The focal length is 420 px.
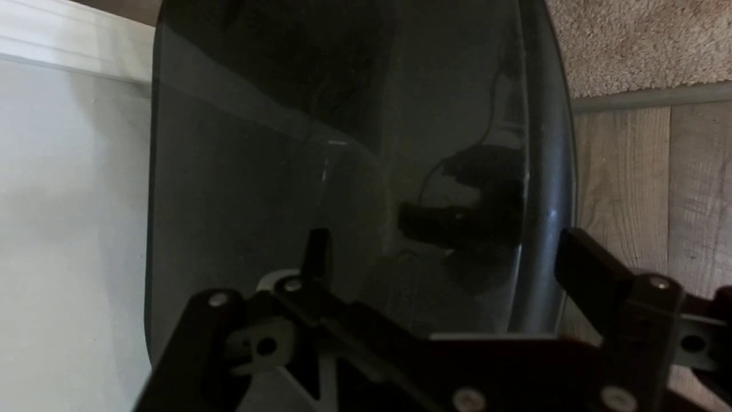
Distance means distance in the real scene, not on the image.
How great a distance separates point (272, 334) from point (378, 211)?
0.112 m

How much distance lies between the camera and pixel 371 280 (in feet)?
0.723

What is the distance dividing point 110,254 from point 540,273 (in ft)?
1.275

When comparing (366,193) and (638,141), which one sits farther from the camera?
(638,141)

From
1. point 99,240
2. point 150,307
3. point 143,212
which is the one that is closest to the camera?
point 150,307

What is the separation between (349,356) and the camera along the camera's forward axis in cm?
8.7

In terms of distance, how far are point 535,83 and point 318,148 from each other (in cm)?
11.2

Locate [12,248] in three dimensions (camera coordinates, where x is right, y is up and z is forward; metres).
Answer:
(-0.285, -0.033, 0.336)

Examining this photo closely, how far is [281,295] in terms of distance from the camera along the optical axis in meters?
0.110

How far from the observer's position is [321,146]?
0.746 feet

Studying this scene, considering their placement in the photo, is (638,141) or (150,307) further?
(638,141)

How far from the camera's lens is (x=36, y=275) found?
35.1cm

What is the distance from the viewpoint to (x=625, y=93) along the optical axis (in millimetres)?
672

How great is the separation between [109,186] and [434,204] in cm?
33.9

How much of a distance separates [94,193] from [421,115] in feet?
1.098

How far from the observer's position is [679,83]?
641mm

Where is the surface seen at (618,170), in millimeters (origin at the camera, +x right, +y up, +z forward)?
(414, 61, 695)

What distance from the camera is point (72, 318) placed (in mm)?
377

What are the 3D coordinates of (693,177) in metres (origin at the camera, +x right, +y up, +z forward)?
(0.505, 0.047, 0.652)

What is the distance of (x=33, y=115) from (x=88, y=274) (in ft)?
0.477

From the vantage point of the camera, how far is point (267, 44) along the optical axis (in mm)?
243

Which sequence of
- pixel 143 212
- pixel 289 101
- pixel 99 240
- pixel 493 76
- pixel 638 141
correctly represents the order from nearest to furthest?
pixel 493 76 < pixel 289 101 < pixel 99 240 < pixel 143 212 < pixel 638 141

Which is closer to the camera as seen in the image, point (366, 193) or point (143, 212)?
point (366, 193)
